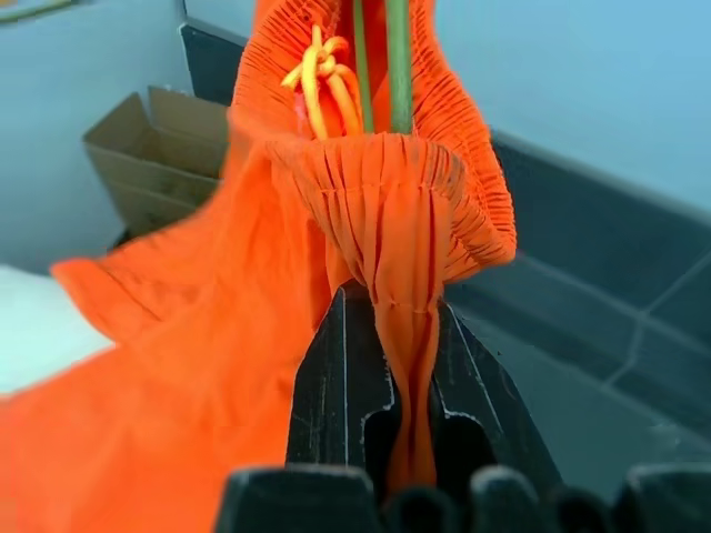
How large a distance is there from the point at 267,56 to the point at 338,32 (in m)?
0.024

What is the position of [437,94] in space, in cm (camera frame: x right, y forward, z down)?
(2.3, 11.9, -4.6)

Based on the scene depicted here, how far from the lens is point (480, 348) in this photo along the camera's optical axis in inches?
2.77

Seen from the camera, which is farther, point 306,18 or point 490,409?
point 306,18

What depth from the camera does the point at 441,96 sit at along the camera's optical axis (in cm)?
11.9

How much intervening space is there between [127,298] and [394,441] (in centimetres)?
34.0

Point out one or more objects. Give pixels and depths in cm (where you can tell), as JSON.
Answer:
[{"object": "yellow drawcord", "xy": [317, 77], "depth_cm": 12.7}, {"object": "wire hanger", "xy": [398, 68]}, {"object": "shorts", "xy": [199, 368]}]

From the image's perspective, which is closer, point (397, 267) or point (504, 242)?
point (397, 267)

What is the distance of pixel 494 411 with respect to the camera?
2.45 inches

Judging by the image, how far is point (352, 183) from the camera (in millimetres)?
72

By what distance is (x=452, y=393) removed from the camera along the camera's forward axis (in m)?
0.064

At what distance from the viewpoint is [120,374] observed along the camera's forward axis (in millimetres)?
297

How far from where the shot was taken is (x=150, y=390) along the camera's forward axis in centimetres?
29.0

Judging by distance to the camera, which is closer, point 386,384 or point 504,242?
point 386,384

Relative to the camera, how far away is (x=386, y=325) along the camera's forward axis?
0.231 ft

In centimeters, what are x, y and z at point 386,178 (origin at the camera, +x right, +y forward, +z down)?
(0.5, 7.1, -1.4)
